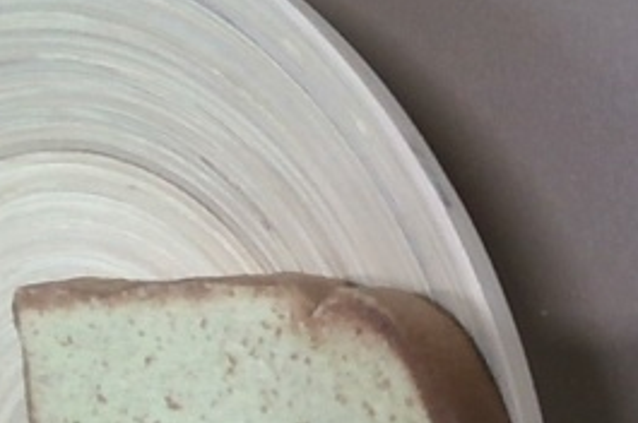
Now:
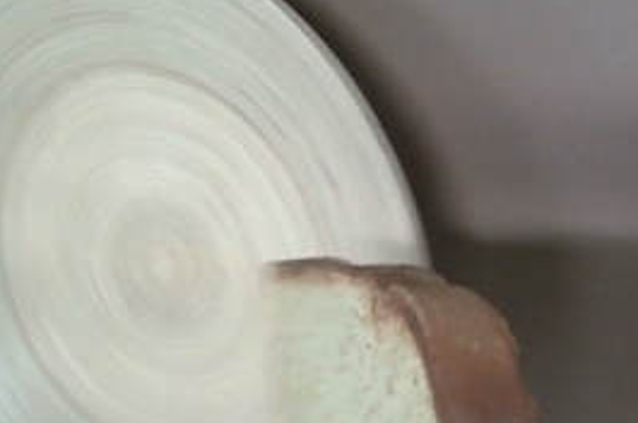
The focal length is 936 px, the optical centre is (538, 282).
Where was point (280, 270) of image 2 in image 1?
moved
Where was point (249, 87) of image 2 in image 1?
[214, 150]
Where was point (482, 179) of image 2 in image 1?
[630, 277]
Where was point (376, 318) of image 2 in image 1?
moved
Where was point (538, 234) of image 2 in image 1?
out of view
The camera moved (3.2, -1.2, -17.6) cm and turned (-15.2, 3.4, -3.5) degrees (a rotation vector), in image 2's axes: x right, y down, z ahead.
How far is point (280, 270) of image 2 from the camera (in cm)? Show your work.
In image 1: it moved, so can't triangulate
Depth by eye: about 19.2 cm
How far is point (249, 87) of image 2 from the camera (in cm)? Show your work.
In image 1: (214, 150)
Lens distortion: small
Corrected for the turn = (214, 150) rotated by (15.2, -3.4, 3.5) degrees = (138, -151)
Parallax in y = -151 - 87 = -238 px
Pixels from centre = -151 - 282 = -433 px
Depth = (focal length * move down - pixels from centre * move ahead) / parallax = (936 * (-1.2) - (-433) * (-17.6)) / (-238) = (-1123.2 - 7620.8) / (-238) = -8744 / (-238) = 36.7 cm
